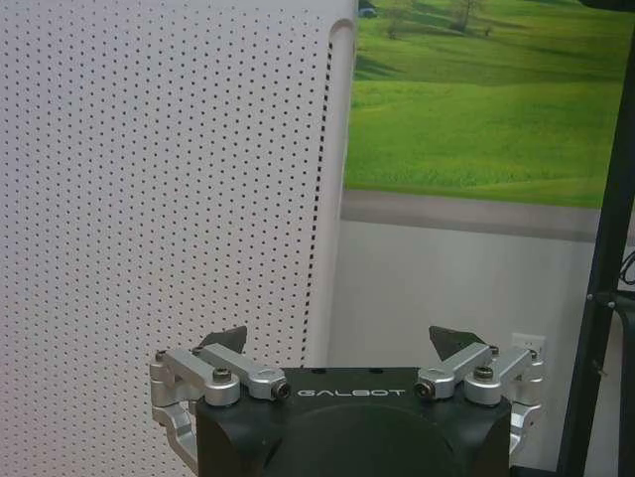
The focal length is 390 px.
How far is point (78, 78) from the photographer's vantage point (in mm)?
560

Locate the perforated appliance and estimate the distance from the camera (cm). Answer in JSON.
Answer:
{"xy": [159, 198], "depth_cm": 56.7}

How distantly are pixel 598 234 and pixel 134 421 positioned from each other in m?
0.997

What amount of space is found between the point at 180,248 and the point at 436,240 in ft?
2.250

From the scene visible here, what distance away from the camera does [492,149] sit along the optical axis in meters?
0.982

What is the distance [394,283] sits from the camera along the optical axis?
3.470 feet

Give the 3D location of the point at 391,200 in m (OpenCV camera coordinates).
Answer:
(0.192, -0.119, 1.031)

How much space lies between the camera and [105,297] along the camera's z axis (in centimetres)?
59.3

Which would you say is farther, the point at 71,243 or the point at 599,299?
the point at 599,299

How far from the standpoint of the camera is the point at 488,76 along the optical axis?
96.2cm

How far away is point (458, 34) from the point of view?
0.960 m

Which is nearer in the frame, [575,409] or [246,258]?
[246,258]

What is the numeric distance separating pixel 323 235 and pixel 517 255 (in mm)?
672

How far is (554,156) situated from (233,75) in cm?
82.2

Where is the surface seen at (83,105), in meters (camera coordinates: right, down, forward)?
(-0.342, -0.203, 0.564)

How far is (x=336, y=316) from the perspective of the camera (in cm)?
108.2

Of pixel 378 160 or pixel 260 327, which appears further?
pixel 378 160

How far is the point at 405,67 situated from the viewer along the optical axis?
0.987 metres
